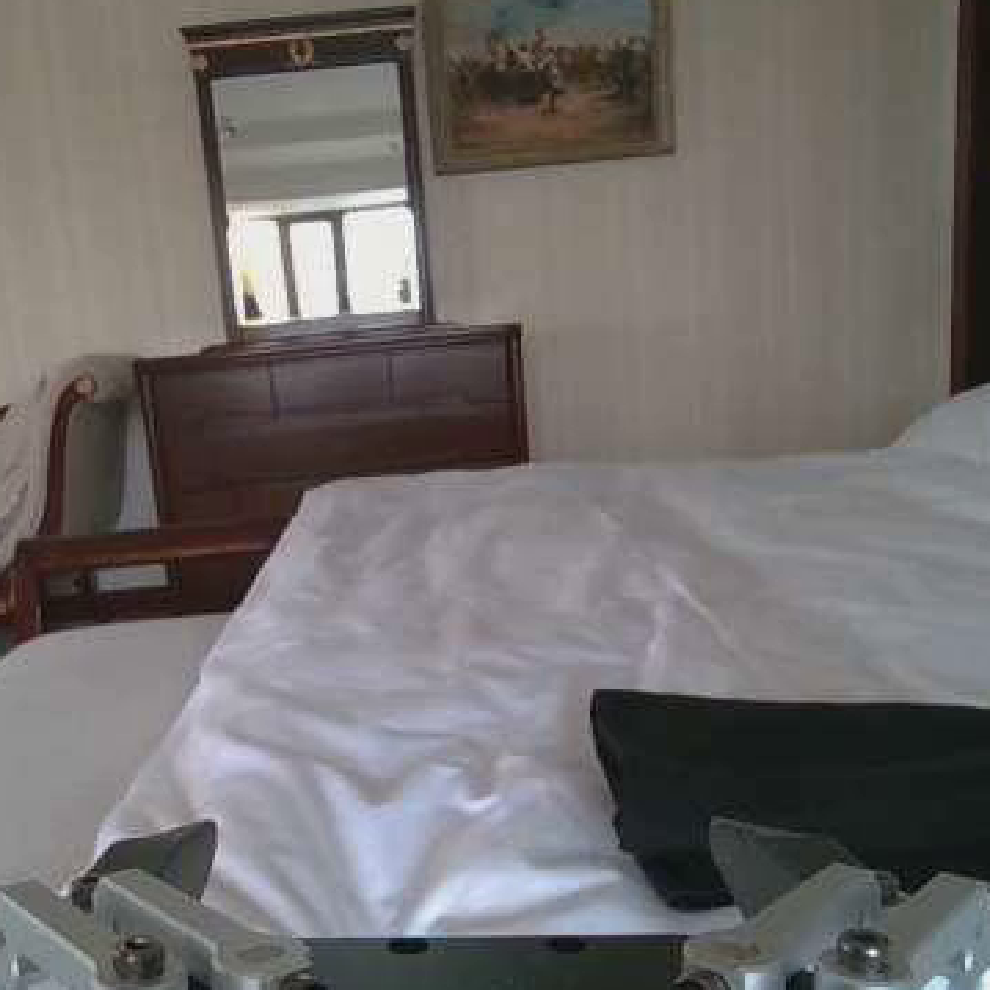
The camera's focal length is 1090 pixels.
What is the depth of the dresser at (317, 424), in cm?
330.5
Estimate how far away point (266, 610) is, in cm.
112.4
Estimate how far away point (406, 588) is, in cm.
106.7
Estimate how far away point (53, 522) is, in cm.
307.4
